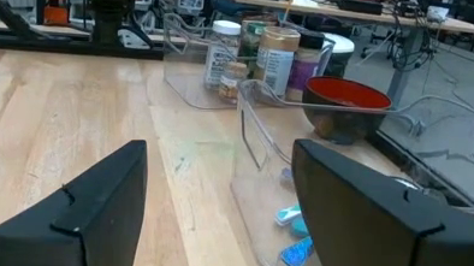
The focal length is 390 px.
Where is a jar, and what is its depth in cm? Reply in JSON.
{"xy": [225, 30], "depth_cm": 59.5}
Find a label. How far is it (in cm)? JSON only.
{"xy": [279, 59], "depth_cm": 58.6}
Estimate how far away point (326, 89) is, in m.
0.56
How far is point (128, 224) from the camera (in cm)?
8.3
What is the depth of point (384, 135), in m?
0.52
